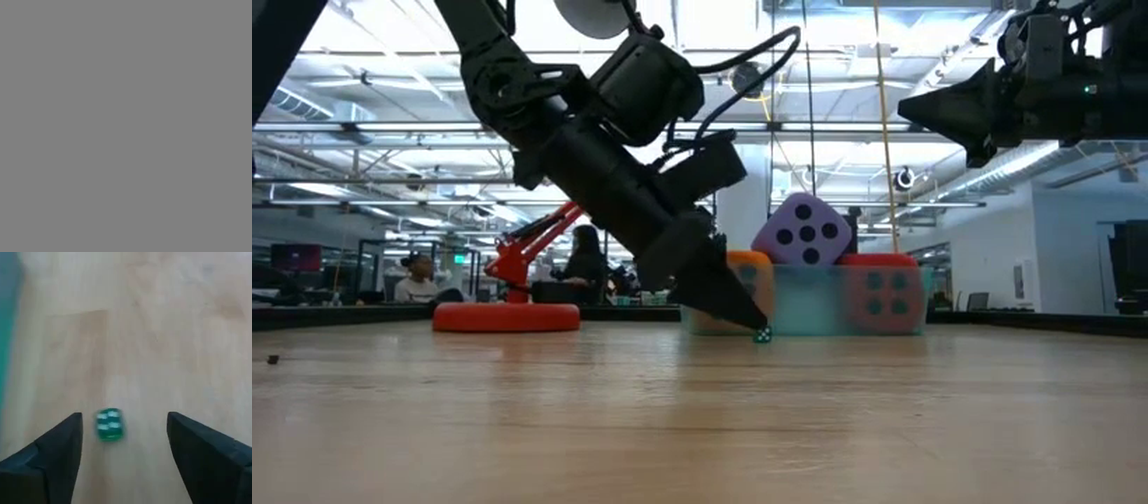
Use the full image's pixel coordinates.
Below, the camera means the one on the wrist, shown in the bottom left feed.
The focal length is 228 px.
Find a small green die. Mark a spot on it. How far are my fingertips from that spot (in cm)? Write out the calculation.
Where the fingertips would meet: at (125, 420), depth ≈ 11.0 cm
Small green die: at (109, 424), depth ≈ 12.1 cm
Forward = object depth - fingertip depth = 12.1 - 11.0 = 1.1 cm
Right of the fingertips ≈ -0.7 cm
Down from the fingertips ≈ 0.4 cm
Distance = sqrt(forward^2 + right^2 + down^2) = sqrt(1.1^2 + (-0.7)^2 + 0.4^2) = 1.4 cm
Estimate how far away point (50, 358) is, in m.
0.153
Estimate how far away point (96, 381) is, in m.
0.138
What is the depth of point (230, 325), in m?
0.140
